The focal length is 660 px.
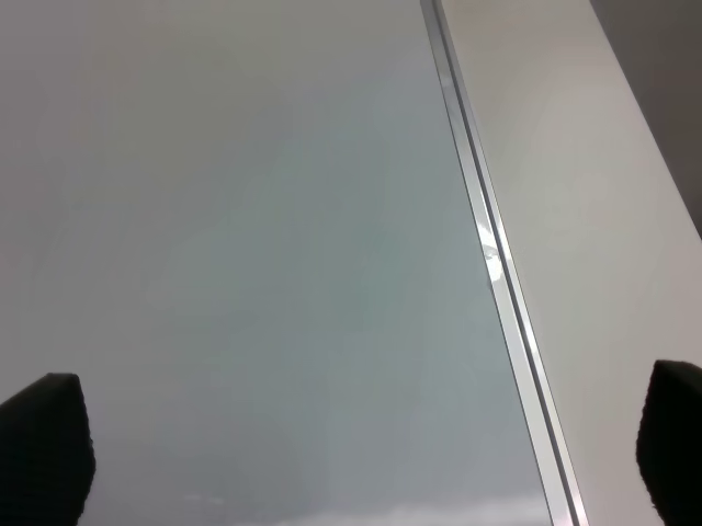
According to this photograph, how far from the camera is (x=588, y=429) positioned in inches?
14.39

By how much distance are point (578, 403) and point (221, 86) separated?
347 millimetres

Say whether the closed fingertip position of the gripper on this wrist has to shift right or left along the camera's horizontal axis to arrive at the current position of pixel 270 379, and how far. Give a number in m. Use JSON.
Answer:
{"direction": "left", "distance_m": 0.050}

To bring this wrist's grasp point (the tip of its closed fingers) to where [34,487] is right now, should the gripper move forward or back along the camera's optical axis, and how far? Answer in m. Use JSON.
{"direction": "back", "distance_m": 0.020}

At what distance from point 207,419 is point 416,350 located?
0.412ft

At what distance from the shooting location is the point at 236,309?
0.412m

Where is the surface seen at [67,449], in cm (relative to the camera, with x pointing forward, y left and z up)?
(11.0, 4.6, -3.0)

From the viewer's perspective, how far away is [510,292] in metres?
0.414

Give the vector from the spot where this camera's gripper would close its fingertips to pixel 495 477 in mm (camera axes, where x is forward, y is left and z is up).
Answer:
(228, -72, -79)

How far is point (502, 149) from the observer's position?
48.2 centimetres

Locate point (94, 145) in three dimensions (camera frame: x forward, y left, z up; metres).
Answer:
(0.486, 0.185, 0.089)

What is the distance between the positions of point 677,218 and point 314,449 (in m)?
0.283

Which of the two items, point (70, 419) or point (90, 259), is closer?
point (70, 419)

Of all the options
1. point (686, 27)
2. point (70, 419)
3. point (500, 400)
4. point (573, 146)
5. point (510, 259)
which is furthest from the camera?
point (686, 27)

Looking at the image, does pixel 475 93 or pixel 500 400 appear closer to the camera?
pixel 500 400

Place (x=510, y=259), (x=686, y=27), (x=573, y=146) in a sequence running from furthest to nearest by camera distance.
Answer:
(x=686, y=27) > (x=573, y=146) > (x=510, y=259)

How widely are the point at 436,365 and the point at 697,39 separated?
543 millimetres

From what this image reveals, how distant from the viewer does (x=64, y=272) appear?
0.430 metres

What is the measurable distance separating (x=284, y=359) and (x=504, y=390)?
12.7 centimetres

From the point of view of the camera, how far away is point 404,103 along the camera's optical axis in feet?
1.663

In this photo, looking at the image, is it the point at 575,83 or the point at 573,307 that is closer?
the point at 573,307

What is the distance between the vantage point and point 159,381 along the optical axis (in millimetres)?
385

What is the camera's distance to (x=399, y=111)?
503 mm

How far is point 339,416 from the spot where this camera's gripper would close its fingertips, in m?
0.255

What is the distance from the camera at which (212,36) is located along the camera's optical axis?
551 mm

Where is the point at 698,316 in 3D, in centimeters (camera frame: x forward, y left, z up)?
(39.9, -20.9, -2.9)

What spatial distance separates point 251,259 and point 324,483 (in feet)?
0.508
